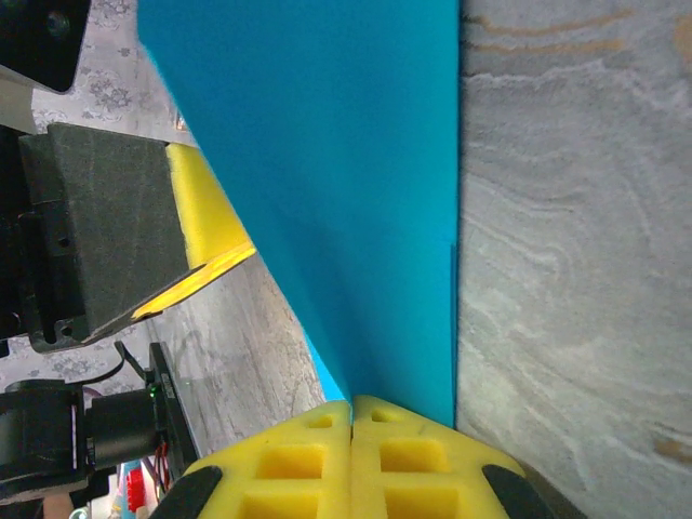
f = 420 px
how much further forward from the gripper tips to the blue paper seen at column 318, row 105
0.7in.
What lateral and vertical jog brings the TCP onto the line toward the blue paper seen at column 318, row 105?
Left 0.3in; up 2.5in.
